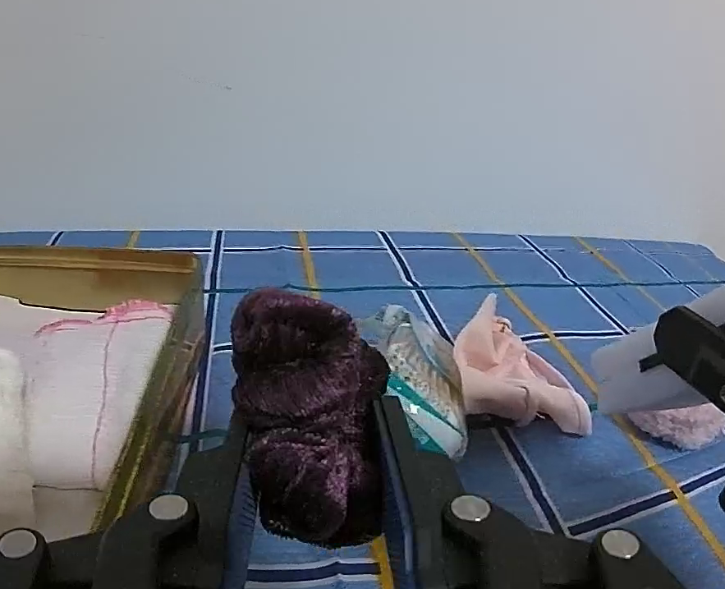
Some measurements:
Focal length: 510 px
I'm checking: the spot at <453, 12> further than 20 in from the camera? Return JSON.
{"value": false}
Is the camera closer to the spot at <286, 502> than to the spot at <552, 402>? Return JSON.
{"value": true}
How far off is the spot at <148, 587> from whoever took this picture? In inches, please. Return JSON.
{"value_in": 2.3}
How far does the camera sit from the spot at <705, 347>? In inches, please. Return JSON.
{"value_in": 5.4}
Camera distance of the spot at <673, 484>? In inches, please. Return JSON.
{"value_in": 8.4}
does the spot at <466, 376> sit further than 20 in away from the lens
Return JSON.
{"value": false}
